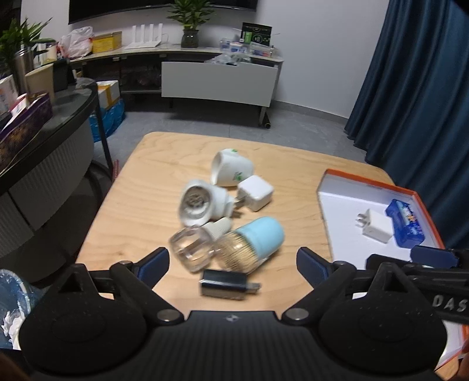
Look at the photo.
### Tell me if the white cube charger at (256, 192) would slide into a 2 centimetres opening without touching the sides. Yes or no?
no

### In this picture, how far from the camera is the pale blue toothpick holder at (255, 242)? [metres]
~0.221 metres

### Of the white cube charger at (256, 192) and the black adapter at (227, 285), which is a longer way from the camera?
the white cube charger

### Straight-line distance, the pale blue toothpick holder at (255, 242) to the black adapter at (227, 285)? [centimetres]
~5.4 centimetres

